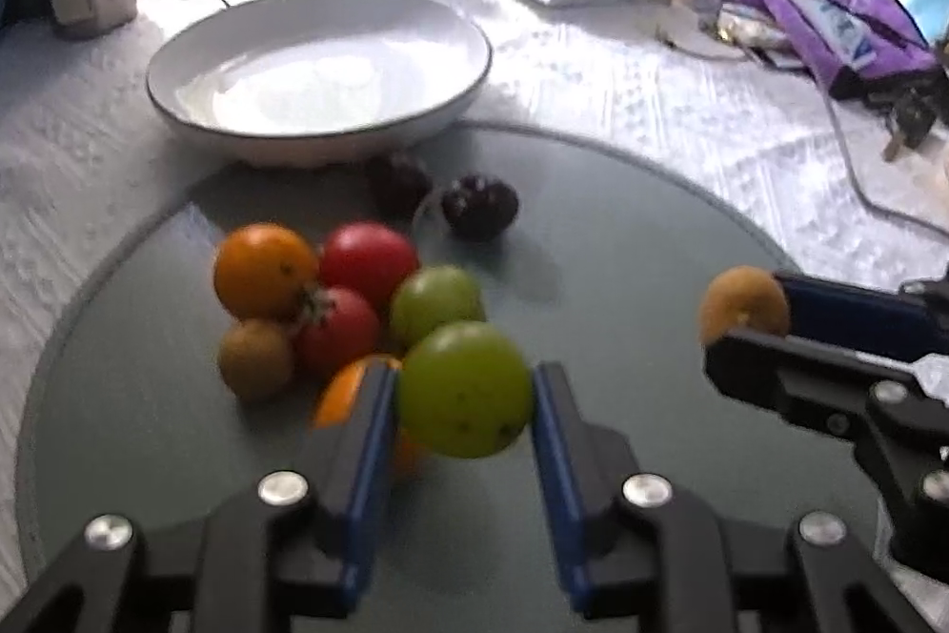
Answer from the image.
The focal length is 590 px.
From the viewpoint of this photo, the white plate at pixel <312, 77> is 30 cm away.
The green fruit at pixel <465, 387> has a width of 3 cm.
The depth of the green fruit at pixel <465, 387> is 11 cm.
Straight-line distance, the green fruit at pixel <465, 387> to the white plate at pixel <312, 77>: 24 cm.
